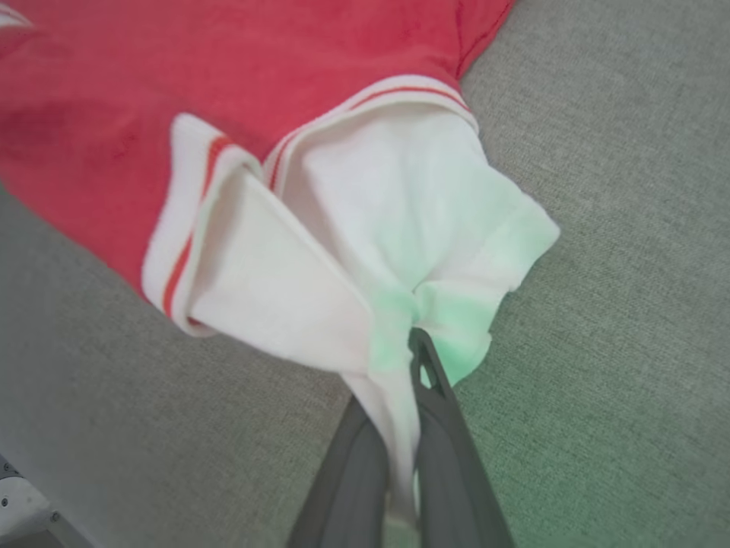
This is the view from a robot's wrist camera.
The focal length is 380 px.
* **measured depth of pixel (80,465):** 154 mm
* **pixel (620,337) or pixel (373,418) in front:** Pixel (373,418)
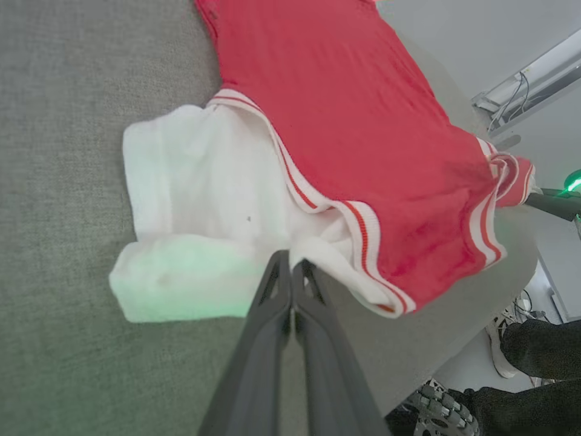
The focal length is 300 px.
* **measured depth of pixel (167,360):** 135 mm
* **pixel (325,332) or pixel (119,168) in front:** Pixel (325,332)
